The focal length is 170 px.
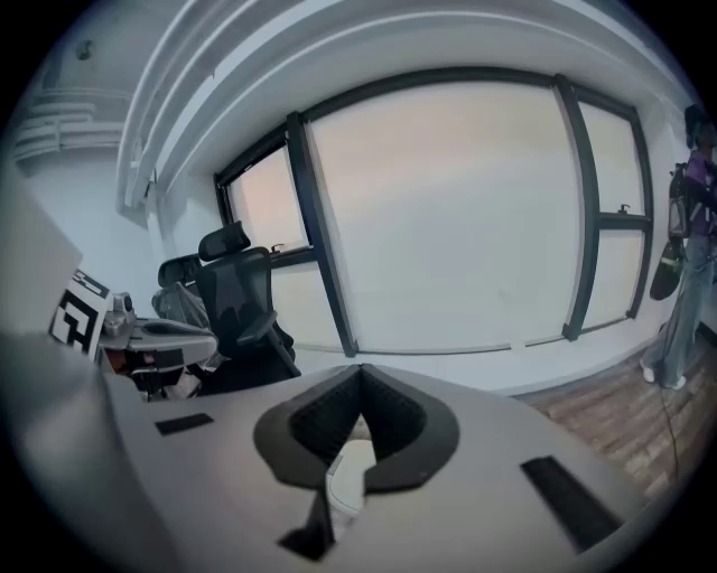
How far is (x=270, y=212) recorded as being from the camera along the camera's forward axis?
1.123 m

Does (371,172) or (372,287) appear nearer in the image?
(371,172)

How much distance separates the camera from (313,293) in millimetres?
1239

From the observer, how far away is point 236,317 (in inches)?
32.74

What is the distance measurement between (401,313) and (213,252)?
1242mm

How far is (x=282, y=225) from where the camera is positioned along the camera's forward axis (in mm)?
1128

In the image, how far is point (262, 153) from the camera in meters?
0.930

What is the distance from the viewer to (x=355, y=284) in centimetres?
111.8

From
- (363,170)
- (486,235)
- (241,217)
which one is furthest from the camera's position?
(241,217)

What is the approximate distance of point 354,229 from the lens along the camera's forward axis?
39.18 inches

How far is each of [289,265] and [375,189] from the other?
782 millimetres

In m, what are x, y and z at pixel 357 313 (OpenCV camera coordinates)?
(-0.010, 0.230, 1.189)

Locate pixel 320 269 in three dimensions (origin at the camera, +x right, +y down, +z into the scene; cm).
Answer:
(-24.4, -8.0, 105.7)

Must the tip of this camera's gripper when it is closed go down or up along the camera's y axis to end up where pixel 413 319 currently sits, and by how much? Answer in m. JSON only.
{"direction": "down", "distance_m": 0.196}

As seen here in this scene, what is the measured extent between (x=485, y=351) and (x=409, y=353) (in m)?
0.529

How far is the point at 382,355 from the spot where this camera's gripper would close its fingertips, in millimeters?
1192

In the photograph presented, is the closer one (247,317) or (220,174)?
(247,317)

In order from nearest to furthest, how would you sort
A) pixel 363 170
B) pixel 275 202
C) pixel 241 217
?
pixel 363 170, pixel 275 202, pixel 241 217

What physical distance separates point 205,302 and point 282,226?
0.721 m

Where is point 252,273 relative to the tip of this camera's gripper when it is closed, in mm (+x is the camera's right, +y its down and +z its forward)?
(-579, -97, 733)

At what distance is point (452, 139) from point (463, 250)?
0.603m

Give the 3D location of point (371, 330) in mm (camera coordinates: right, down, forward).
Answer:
(87, 358, 1200)

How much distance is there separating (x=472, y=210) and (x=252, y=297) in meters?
1.272

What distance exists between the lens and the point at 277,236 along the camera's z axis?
1177 mm

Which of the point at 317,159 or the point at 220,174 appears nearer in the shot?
the point at 317,159

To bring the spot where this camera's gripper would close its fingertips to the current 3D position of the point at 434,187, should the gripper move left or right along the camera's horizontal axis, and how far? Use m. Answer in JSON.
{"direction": "right", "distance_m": 0.400}

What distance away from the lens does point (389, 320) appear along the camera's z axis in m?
1.126
